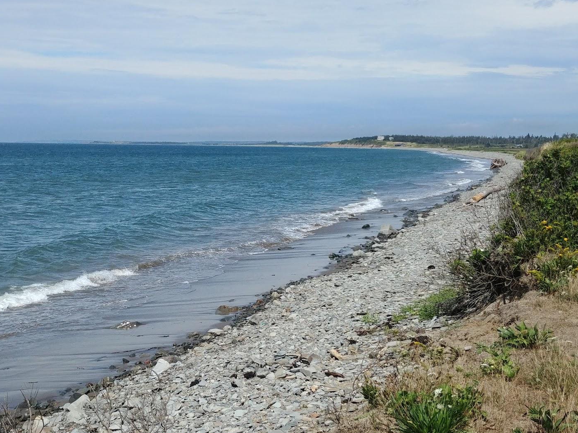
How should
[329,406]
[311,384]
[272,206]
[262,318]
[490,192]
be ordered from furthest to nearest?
[272,206]
[490,192]
[262,318]
[311,384]
[329,406]

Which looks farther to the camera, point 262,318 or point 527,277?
point 262,318

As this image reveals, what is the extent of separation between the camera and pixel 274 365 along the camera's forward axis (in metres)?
8.27

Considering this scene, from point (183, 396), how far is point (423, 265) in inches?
359

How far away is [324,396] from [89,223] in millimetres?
23340

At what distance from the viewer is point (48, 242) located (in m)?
21.7

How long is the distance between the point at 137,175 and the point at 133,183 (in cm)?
1237

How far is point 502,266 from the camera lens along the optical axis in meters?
9.00

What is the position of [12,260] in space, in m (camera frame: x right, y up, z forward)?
(-9.67, -1.55, 18.60)

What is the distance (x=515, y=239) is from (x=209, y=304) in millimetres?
8095

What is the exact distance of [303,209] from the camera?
35.5m

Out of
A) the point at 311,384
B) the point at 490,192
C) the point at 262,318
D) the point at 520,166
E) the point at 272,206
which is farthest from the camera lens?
the point at 520,166

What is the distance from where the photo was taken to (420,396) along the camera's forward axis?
4.97 m

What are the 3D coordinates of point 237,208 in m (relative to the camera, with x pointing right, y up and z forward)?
(-3.34, 0.51, 34.62)

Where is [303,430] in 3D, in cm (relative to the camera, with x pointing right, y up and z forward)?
(15, -230, 575)

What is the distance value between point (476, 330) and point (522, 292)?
139 cm

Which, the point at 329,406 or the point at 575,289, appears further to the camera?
the point at 575,289

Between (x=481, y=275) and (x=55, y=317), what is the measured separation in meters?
10.3

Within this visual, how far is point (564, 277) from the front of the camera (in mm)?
8149

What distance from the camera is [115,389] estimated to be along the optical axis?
28.2 ft

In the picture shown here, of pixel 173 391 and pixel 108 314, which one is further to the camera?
pixel 108 314

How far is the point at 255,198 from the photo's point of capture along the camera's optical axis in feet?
132

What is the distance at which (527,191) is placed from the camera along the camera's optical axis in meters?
14.0
